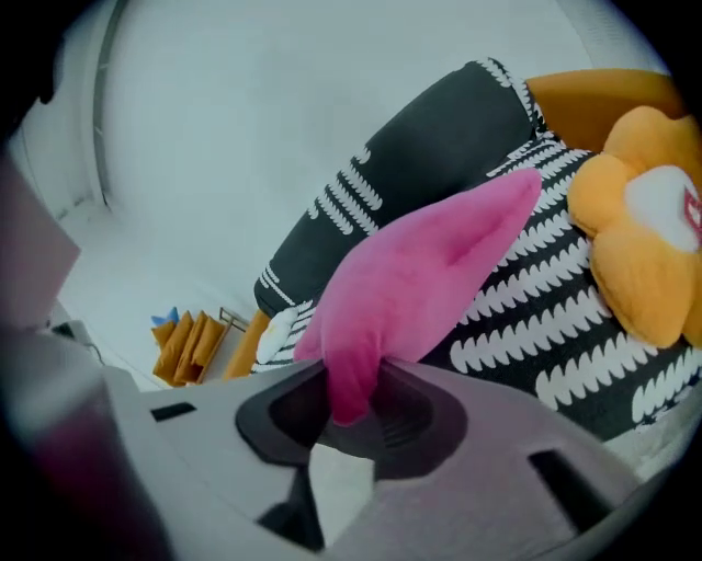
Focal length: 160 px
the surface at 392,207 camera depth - 18.5 inches.
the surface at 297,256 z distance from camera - 28.2 inches.
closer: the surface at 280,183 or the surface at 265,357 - The surface at 280,183.
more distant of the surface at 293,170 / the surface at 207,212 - The surface at 207,212.
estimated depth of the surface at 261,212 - 26.4 inches.
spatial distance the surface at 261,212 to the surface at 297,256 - 10.7 inches.
